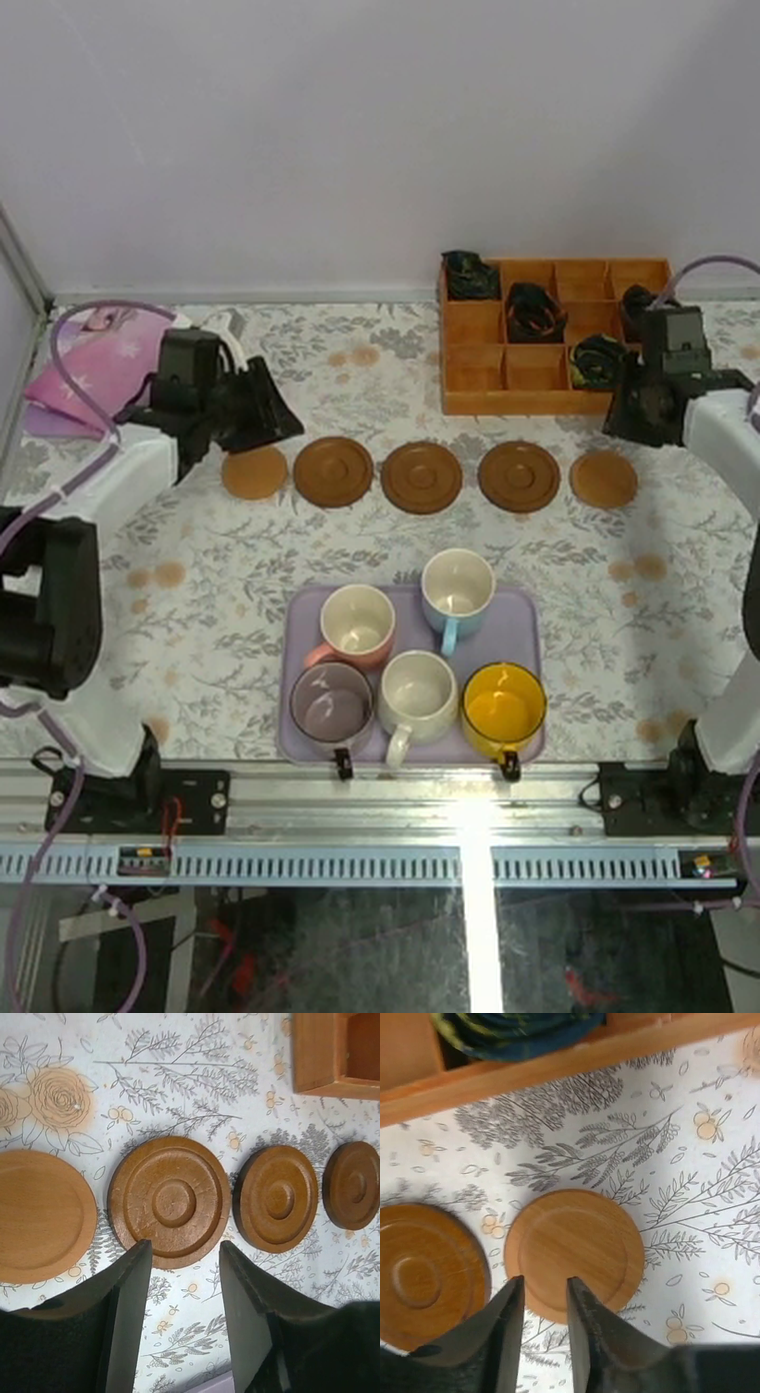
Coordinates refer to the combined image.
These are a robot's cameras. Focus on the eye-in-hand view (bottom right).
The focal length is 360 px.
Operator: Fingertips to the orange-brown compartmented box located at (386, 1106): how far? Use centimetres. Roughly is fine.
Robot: 13 centimeters
